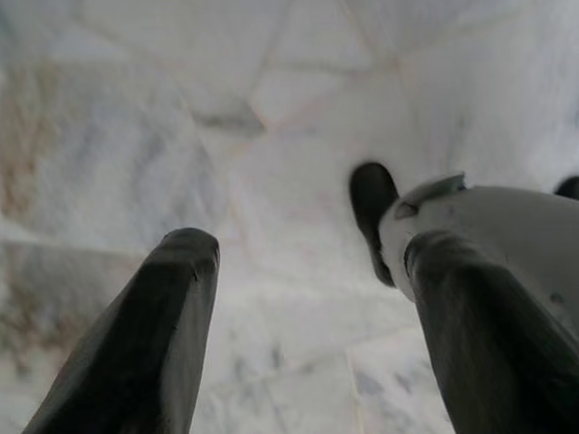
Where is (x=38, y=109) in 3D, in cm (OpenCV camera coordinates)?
(-42.5, -18.2, 68.7)

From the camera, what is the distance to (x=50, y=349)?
763 mm

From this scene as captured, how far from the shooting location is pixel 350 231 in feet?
2.090

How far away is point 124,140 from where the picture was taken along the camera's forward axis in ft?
2.198

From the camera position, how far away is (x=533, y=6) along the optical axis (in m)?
0.558

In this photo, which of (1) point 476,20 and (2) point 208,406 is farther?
(2) point 208,406

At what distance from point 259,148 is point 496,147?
0.349 metres

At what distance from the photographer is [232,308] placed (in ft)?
2.257

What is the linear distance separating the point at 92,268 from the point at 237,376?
0.318 m

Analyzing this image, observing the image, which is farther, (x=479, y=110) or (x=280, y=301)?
(x=280, y=301)

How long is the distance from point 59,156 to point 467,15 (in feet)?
2.218

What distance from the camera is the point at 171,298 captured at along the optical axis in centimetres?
6.6

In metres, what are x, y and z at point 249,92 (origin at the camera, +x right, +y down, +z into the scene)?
(-0.061, -0.190, 0.626)

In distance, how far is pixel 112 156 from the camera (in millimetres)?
678

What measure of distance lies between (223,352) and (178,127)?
0.386 m

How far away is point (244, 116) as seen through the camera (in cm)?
63.3

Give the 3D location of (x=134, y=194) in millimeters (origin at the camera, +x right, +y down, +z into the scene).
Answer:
(-259, -37, 682)

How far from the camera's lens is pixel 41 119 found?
0.689 meters

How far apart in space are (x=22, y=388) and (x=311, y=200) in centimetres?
68.9

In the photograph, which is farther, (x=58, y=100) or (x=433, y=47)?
(x=58, y=100)

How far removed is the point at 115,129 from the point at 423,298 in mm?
680
